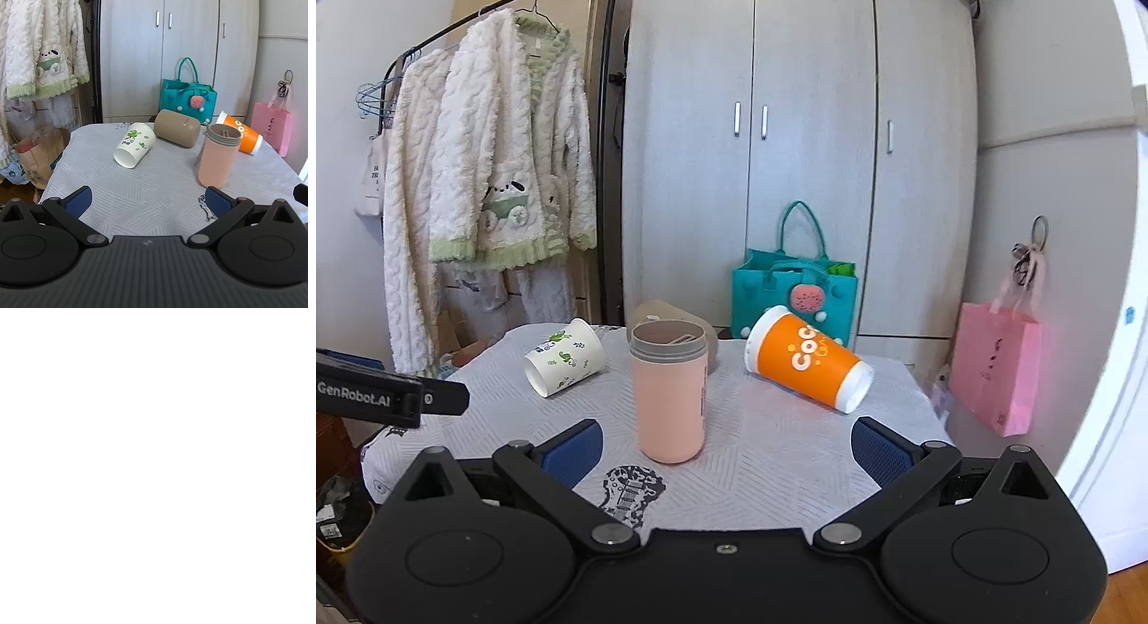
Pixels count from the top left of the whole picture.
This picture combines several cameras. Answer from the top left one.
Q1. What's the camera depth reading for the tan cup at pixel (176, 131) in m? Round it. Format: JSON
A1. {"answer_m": 0.42}

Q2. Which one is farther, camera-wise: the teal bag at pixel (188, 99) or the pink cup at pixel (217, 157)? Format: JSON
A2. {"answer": "teal bag"}

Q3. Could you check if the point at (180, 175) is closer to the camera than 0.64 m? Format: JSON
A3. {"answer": true}

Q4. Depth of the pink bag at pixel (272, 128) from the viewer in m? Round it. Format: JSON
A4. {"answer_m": 0.88}

